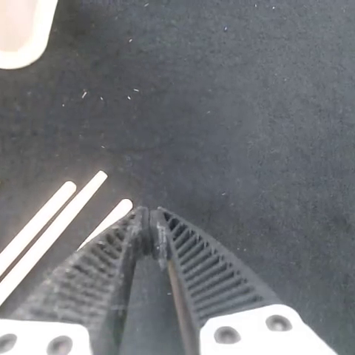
point x=275, y=30 distance from lens	7.8 inches.
point x=80, y=98 z-depth	6.7 inches.
point x=294, y=187 distance from lens	6.8 inches.
distance camera to point x=143, y=124	6.7 inches.
depth of point x=171, y=171	6.5 inches.
sensor-to-point x=295, y=226 distance	6.6 inches.
viewer distance to point x=149, y=203	6.3 inches.
Euclidean point x=171, y=171–point x=275, y=30	4.3 inches.
